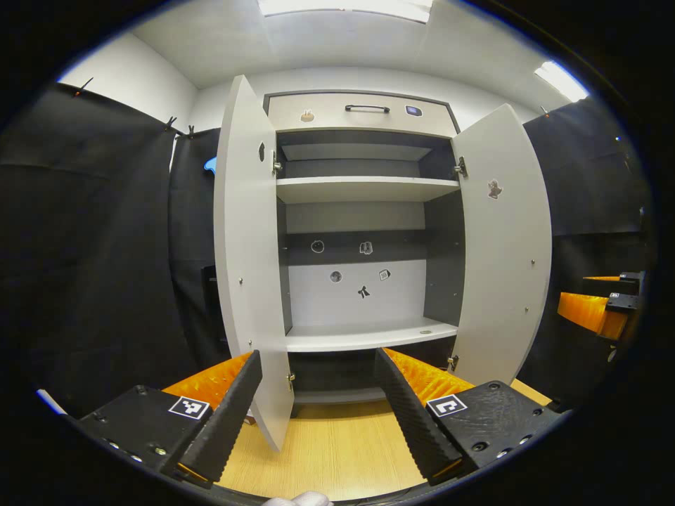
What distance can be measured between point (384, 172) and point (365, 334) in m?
0.569

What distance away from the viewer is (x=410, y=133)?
0.428 metres

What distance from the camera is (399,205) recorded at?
72.0 centimetres

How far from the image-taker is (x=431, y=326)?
563mm

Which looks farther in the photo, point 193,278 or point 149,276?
point 193,278

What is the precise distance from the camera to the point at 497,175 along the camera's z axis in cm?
31.7

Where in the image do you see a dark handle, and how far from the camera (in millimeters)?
(365,107), 415 millimeters

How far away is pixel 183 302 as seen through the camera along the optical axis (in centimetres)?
82.1

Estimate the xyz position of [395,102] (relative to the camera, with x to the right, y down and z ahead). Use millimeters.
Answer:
(149, -413, 415)

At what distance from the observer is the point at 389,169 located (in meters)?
0.693

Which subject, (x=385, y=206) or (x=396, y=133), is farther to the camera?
(x=385, y=206)

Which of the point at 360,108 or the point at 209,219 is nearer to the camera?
the point at 360,108

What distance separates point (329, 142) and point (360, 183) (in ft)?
0.562

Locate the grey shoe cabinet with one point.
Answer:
(360,190)

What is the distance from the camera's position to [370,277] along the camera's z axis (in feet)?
2.384

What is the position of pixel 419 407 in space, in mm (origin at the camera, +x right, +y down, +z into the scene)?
(36, 73, 68)

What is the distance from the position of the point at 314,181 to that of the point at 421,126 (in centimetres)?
29.7

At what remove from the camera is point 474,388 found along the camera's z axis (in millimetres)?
68

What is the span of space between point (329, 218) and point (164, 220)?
74.5 cm
